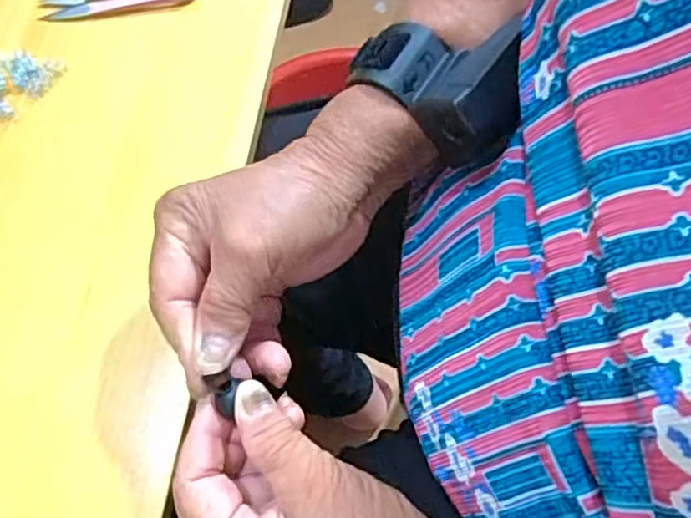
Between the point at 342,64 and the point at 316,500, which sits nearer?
the point at 316,500

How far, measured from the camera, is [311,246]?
0.292 metres

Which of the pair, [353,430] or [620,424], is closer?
[620,424]

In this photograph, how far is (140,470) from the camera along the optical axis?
31.1cm

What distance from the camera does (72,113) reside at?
41.4 cm

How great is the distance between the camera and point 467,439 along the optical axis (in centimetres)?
26.4

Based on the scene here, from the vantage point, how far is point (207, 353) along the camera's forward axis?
0.902ft

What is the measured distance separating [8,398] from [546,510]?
0.262 meters

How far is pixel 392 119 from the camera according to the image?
11.76 inches

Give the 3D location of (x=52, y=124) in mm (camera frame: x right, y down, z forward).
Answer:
(-181, -82, 408)

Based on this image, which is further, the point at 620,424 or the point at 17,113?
the point at 17,113

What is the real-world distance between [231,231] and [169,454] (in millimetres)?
116

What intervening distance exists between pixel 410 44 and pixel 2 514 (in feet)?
0.951

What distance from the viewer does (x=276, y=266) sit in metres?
0.281

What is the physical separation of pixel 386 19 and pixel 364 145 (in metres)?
0.929

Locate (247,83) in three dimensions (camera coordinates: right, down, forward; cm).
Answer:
(-6.2, -10.8, 41.9)

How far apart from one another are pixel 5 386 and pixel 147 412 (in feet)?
0.259

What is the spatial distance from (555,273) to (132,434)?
216 millimetres

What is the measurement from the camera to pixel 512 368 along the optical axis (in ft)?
0.792

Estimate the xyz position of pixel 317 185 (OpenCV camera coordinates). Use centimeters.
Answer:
(-1.2, -3.1, 28.9)

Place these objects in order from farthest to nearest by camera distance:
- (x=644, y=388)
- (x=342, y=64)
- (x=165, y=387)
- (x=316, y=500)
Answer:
(x=342, y=64) > (x=165, y=387) > (x=316, y=500) > (x=644, y=388)

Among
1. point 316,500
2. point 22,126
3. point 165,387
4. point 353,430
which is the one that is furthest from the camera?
point 353,430

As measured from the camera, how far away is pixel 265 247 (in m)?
0.274
